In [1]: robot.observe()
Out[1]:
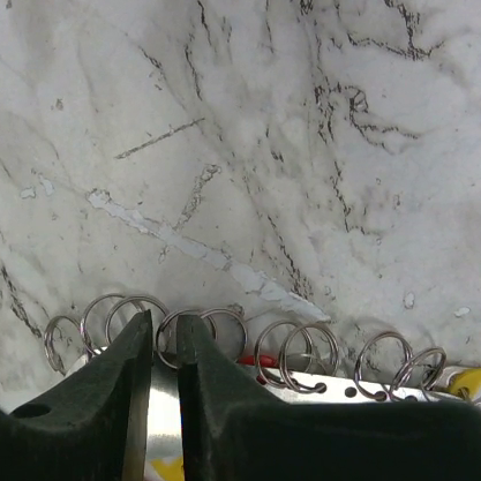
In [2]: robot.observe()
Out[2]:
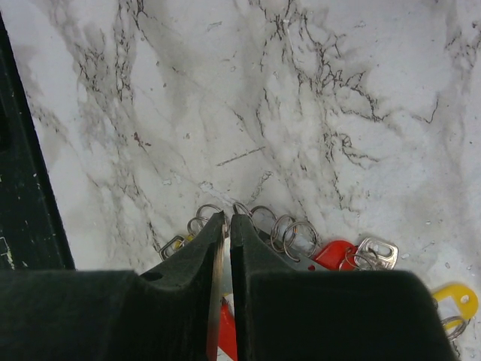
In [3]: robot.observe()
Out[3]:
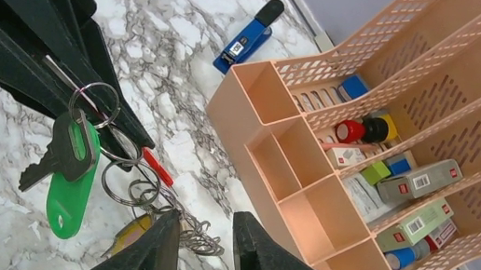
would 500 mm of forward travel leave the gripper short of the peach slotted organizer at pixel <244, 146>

No

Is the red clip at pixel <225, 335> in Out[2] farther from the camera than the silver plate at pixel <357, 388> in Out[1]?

Yes

